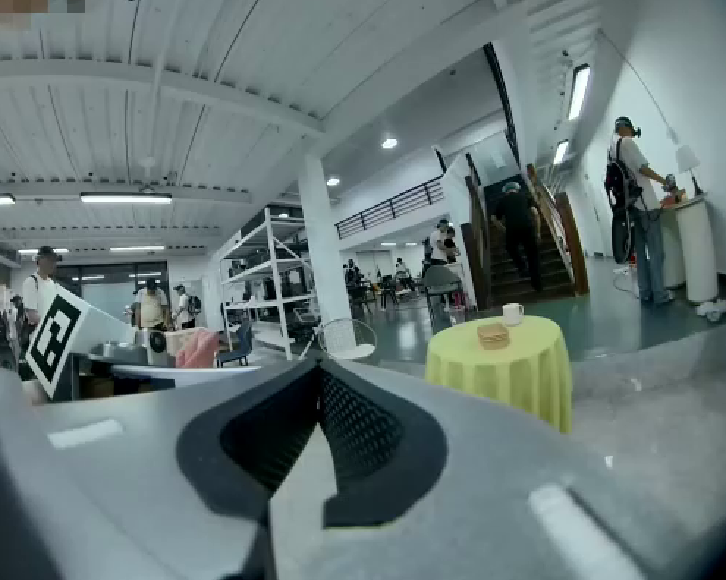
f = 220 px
Q: Check: the point at (203, 210) nearer than 800 cm to camera?
A: yes
Q: how much deeper in the frame is the point at (140, 226) than the point at (163, 84)
A: 220 cm
Q: what is distance of the point at (321, 265) to the camera
A: 232 cm
Q: is the point at (159, 186) nearer to camera compared to the point at (333, 47)
A: no
Q: What distance is there between the point at (226, 230) and the point at (333, 47)?
A: 448 cm
Q: Report the depth value at the point at (226, 230).
A: 437 cm
